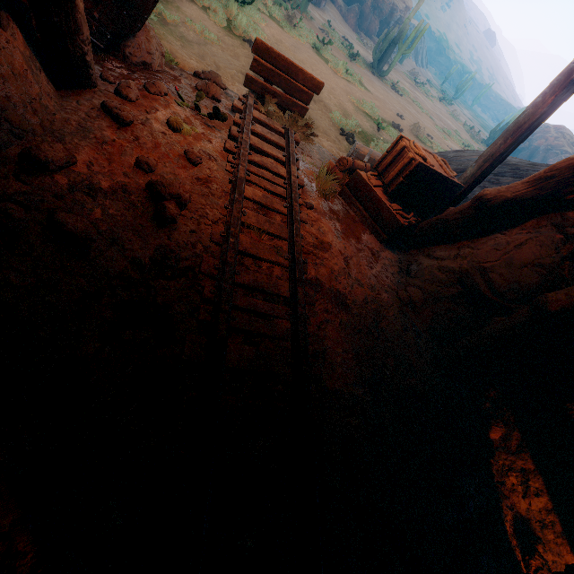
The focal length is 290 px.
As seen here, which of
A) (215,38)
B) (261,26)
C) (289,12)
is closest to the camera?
(215,38)

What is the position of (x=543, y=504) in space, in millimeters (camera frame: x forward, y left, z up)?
(2746, -2459, -2081)

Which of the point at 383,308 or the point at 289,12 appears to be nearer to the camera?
the point at 383,308

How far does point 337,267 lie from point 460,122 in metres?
32.3

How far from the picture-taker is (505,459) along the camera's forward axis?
10.00 ft

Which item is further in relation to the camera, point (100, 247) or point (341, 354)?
point (341, 354)

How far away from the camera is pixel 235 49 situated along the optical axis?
23.7ft

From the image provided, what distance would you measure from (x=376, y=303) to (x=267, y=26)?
11833mm

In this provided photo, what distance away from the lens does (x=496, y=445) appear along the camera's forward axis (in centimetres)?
314

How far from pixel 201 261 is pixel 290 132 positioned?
3.14 m

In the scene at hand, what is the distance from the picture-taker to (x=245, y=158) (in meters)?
3.51

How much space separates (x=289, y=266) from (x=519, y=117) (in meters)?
3.69

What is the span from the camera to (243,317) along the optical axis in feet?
7.85

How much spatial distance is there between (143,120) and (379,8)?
100 feet

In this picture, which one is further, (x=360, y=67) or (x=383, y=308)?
(x=360, y=67)

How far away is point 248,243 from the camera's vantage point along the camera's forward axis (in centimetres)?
289

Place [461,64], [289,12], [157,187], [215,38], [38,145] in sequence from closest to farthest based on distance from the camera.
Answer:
[38,145] → [157,187] → [215,38] → [289,12] → [461,64]

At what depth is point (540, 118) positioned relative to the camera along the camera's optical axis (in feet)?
11.8

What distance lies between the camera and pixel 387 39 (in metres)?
15.9

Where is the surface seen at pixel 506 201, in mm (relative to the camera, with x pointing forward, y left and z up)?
(3369, -2574, 1005)

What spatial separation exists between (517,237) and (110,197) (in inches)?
167

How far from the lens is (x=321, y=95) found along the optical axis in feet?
28.9

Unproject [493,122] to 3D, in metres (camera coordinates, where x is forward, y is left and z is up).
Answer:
(62.22, -44.82, 35.68)
